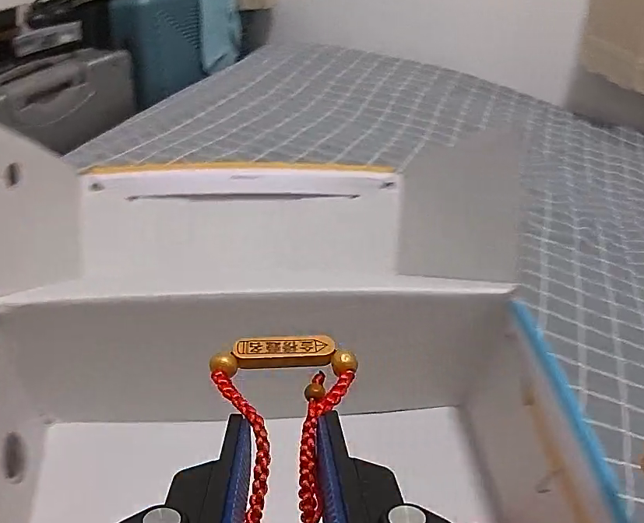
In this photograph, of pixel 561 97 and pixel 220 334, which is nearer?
pixel 220 334

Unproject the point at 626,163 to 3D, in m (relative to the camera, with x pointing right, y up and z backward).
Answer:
(0.690, 0.239, -0.911)

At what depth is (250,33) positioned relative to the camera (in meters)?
1.302

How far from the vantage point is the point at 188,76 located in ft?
3.434

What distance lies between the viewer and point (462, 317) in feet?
0.993

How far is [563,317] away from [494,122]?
0.616m

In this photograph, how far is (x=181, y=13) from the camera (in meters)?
0.956

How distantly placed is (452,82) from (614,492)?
1.074 meters

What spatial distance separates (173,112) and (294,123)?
240 millimetres

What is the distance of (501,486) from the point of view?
11.47 inches

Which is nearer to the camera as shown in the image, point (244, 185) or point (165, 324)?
point (165, 324)

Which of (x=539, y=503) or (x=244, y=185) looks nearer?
(x=539, y=503)

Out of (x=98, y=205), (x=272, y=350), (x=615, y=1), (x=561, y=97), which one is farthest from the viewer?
(x=561, y=97)

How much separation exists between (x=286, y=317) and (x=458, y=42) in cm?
110.0

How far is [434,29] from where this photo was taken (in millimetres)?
1122

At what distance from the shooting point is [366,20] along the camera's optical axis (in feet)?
3.850

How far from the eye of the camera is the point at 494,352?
0.316m

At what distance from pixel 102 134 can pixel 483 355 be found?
775 millimetres

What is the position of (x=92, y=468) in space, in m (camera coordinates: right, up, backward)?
(-0.157, -0.141, -0.279)

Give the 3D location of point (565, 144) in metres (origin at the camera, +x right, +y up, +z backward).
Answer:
(0.543, 0.271, -0.947)

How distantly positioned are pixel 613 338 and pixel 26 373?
0.570 m

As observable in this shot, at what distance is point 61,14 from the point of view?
795mm

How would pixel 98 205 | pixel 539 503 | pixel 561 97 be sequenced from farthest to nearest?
pixel 561 97 → pixel 98 205 → pixel 539 503
